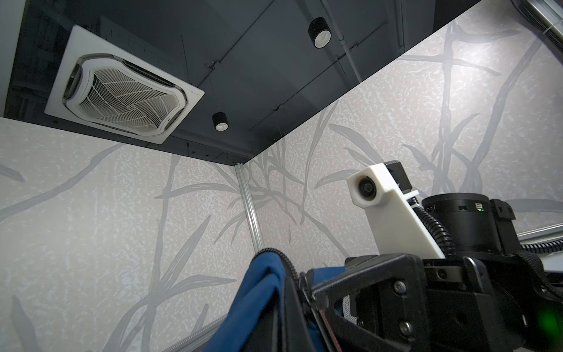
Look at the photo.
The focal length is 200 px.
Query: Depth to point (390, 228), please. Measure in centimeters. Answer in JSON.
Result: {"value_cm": 17.2}
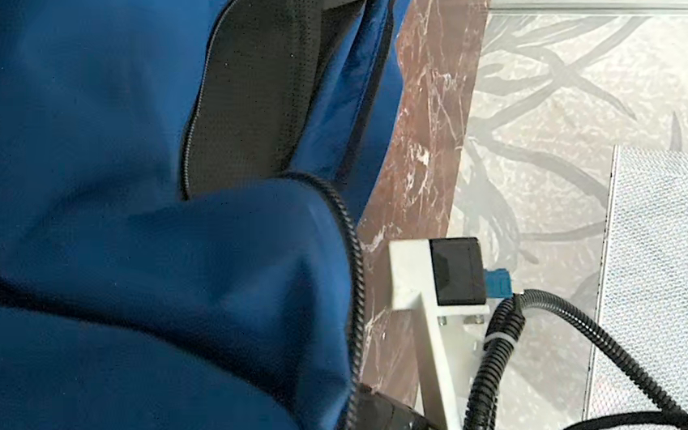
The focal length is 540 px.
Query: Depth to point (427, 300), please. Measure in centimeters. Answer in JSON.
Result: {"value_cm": 25.9}
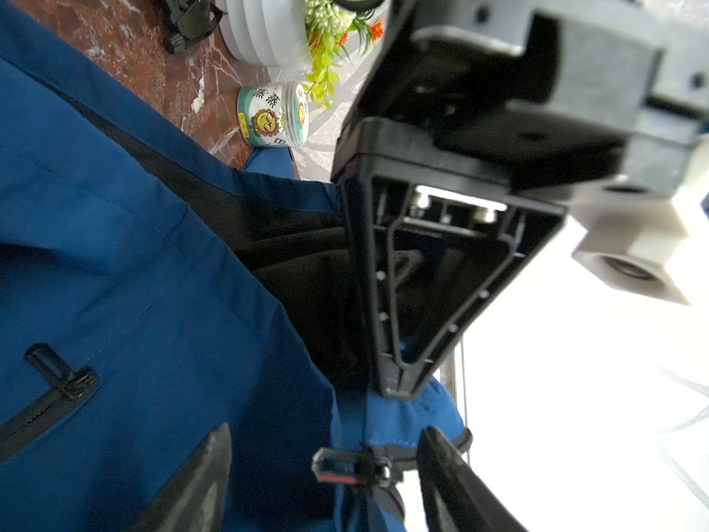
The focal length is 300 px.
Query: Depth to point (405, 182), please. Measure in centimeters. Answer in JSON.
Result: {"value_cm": 8.6}
